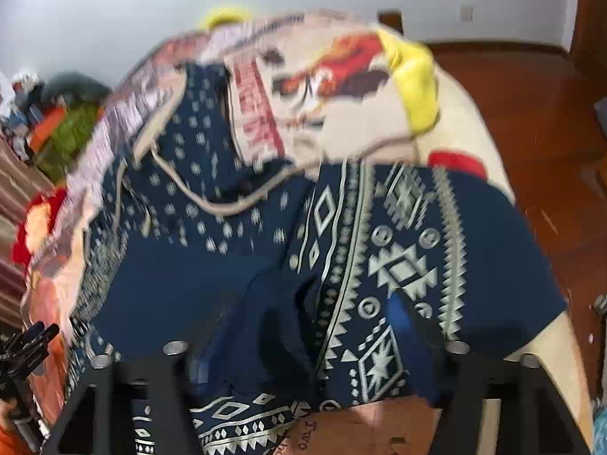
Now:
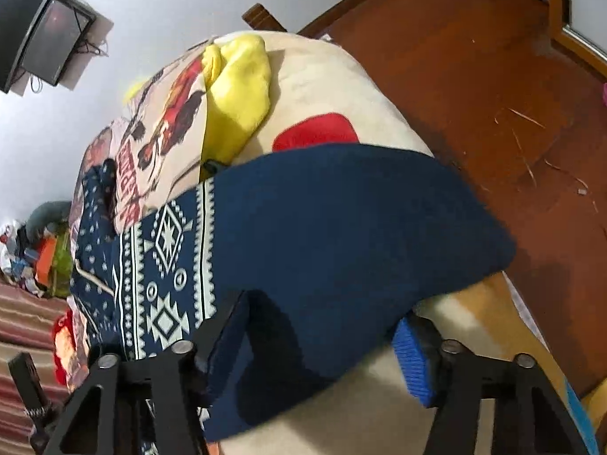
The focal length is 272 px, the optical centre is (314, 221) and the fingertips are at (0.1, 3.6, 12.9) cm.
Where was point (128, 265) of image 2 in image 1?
[351, 199]
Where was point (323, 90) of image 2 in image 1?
[470, 133]
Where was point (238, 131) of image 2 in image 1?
[409, 125]
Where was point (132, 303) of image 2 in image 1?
[351, 238]
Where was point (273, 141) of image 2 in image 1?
[430, 151]
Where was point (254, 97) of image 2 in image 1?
[429, 108]
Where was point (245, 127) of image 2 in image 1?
[414, 125]
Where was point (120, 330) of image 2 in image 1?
[320, 261]
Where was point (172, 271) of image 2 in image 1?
[417, 228]
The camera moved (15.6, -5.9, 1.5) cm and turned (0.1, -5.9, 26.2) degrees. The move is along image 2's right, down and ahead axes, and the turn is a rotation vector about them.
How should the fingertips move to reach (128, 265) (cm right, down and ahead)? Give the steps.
Same point in image 1: (351, 199)
Lens distortion: too large to triangulate
Depth: about 15.0 cm
Right of the camera: about -12.6 cm
Down from the camera: about 3.0 cm
From the fingertips = (right, down, depth) - fingertips = (-12.6, 3.0, 15.0) - (0.1, 3.6, 12.9) = (-12.7, -0.6, 2.1) cm
Between the fingers? no
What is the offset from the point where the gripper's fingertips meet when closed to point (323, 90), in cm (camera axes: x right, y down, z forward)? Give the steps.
Same point in image 1: (470, 133)
Lens distortion: too large to triangulate
Depth: about 26.9 cm
Right of the camera: about 0.9 cm
Down from the camera: about -14.2 cm
From the fingertips = (right, down, depth) - fingertips = (0.9, -14.2, 26.9) - (0.1, 3.6, 12.9) = (0.8, -17.8, 14.0) cm
Between the fingers? no
